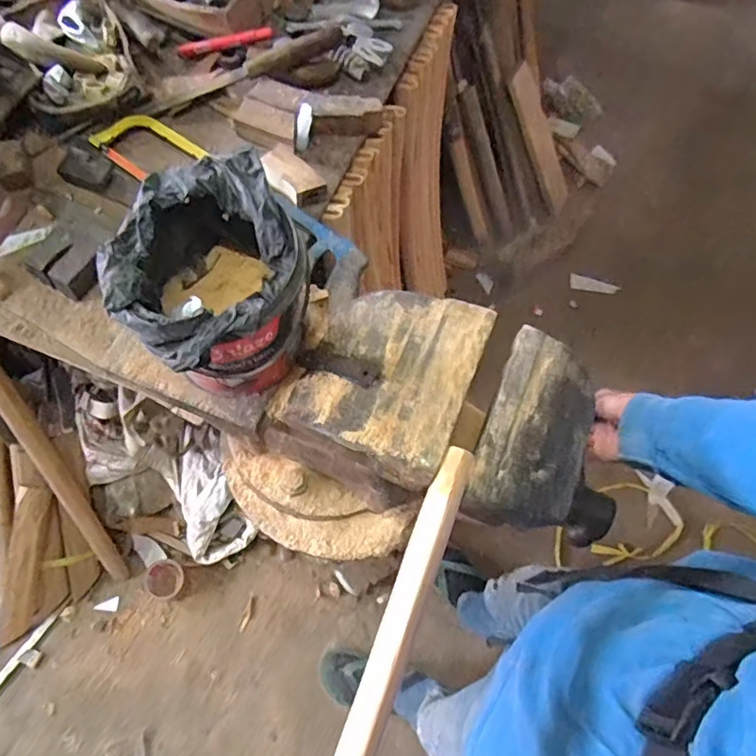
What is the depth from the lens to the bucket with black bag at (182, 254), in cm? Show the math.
Edges: (204, 156), (204, 390)
Physical size across the line of sight ≈ 17.7 cm
Apparent size = 390 − 156 = 234 px
Focal length ≈ 560 px
Distance = focal length × physical size ÷ apparent size = 560 × 17.7 ÷ 234 = 42.4 cm
